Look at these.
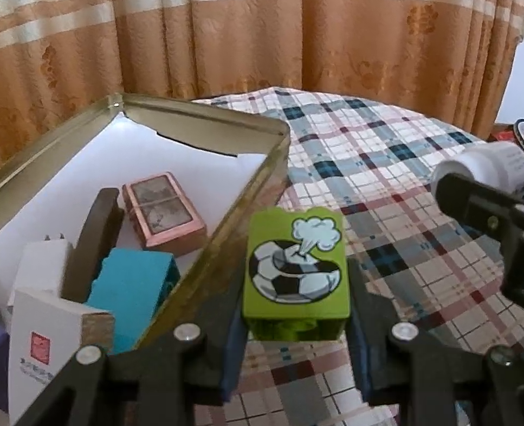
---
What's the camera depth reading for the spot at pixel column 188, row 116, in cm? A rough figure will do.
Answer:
Roughly 29 cm.
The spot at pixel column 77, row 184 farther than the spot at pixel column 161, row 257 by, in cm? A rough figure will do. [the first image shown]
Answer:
Close to 9 cm.
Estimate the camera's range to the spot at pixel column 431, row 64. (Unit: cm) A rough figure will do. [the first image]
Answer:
Around 66 cm.
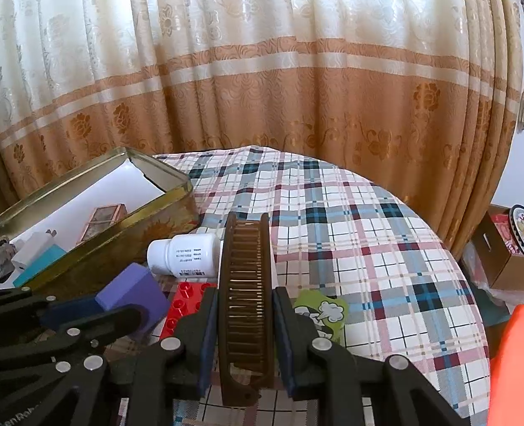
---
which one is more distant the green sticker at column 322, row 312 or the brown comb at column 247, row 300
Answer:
The green sticker is farther.
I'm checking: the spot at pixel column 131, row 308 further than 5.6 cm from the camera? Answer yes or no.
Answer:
Yes.
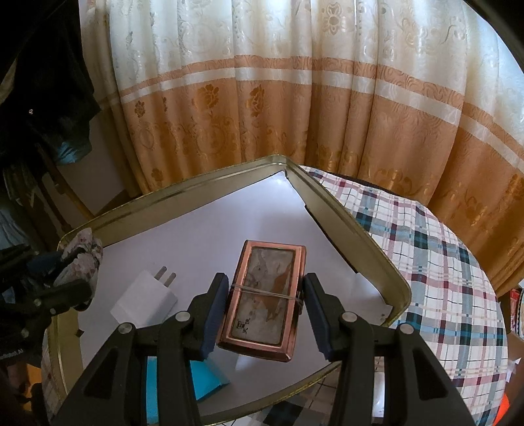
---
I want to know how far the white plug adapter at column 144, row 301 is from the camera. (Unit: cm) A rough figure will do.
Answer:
13 cm.
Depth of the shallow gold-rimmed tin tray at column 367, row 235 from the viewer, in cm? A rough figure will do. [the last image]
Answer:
Close to 14 cm.
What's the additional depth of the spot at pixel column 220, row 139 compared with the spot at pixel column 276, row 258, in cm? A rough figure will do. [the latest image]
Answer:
Something like 48 cm.
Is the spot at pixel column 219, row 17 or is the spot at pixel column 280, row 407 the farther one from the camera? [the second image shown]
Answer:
The spot at pixel column 219, row 17, by depth.
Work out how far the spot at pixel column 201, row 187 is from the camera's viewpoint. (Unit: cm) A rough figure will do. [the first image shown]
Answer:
About 26 cm from the camera.
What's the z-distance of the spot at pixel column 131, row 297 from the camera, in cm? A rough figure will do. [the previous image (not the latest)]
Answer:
14 cm from the camera.
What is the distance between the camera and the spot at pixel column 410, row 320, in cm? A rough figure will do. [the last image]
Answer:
I'd say 14 cm.
